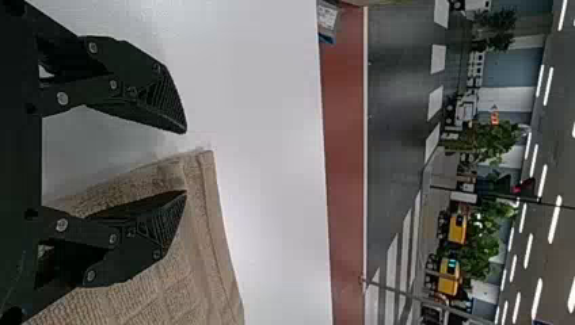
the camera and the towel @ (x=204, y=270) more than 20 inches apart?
No.
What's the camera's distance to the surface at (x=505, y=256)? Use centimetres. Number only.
1013
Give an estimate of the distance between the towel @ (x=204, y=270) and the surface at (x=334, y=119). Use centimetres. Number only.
217
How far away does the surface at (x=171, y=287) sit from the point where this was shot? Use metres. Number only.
0.21
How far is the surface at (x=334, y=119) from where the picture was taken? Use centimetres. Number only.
232
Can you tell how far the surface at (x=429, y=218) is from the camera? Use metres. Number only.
7.01
